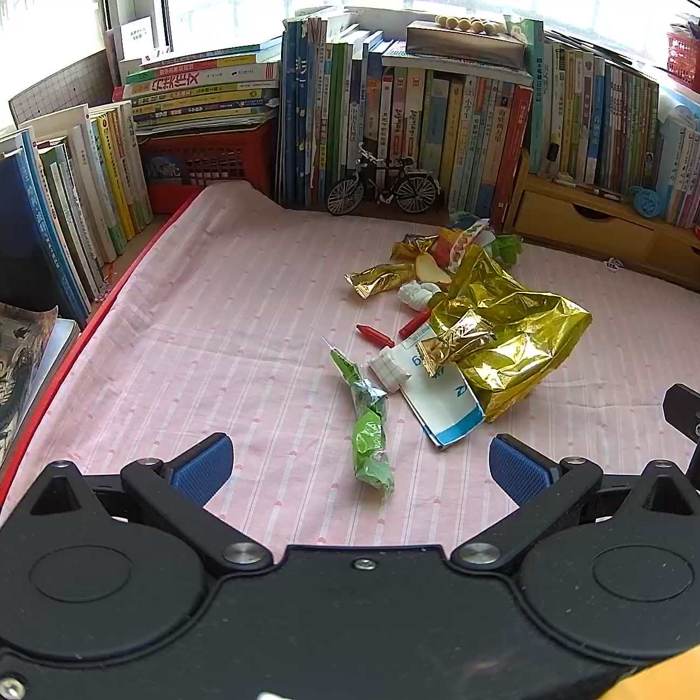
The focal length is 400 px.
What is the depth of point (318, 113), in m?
0.50
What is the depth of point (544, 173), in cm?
53.8
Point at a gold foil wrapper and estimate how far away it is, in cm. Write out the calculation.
Pixel: (383, 278)
Endpoints: (353, 287), (414, 269)
Span in pixels = sqrt((414 - 353)^2 + (287 - 269)^2) = 64 px
True span ≈ 7.7 cm
Depth = focal length * true span / span in pixels = 400 * 7.7 / 64 = 48.1 cm
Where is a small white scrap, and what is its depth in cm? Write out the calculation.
Pixel: (389, 370)
Endpoints: (377, 355), (401, 385)
Span in pixels = sqrt((401 - 377)^2 + (385 - 355)^2) = 38 px
True span ≈ 3.8 cm
Depth = focal length * true span / span in pixels = 400 * 3.8 / 38 = 40.0 cm
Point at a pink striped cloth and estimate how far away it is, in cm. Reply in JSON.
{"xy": [209, 341], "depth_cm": 42.1}
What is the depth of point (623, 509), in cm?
6.5
